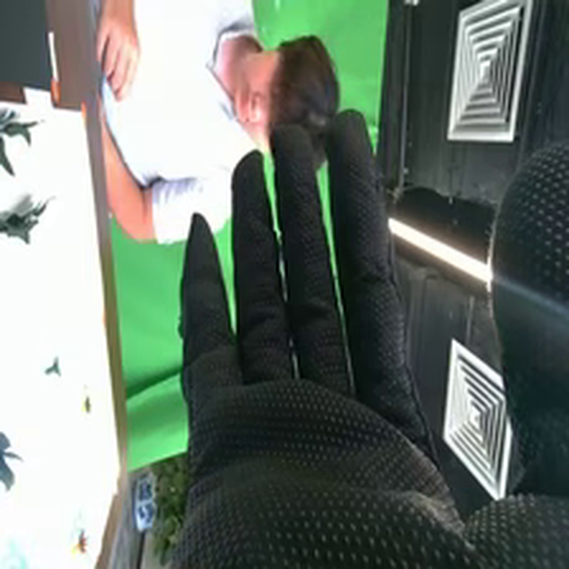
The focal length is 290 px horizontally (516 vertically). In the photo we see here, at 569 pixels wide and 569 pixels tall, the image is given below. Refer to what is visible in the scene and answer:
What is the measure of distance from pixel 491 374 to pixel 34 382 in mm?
2322

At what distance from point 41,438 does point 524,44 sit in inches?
88.84

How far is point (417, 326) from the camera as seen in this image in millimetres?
2524

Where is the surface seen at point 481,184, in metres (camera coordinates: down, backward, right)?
(-0.394, -2.030, 1.384)

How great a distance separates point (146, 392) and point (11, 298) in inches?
53.52

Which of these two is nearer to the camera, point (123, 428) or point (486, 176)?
point (123, 428)

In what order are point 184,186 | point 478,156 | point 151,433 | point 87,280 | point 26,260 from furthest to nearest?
point 478,156
point 151,433
point 184,186
point 87,280
point 26,260

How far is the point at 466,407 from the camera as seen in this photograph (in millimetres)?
2085

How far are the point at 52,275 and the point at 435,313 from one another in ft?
8.363

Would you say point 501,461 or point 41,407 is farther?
point 501,461

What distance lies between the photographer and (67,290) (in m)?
0.286

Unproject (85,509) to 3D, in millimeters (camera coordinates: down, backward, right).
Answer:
(137, -305, -217)

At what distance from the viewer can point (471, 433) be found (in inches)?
80.67

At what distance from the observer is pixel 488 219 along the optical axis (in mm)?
2100

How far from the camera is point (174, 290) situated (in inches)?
55.29

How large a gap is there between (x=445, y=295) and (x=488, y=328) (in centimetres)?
36.5

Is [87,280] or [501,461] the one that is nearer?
[87,280]

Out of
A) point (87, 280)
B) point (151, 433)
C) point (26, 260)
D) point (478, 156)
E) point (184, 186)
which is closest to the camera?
point (26, 260)

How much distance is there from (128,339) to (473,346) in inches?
87.31

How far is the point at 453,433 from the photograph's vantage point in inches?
86.23

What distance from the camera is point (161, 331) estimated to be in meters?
1.418

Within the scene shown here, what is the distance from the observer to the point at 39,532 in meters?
0.231

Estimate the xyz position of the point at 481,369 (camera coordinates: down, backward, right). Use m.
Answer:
(0.341, -1.976, 1.347)
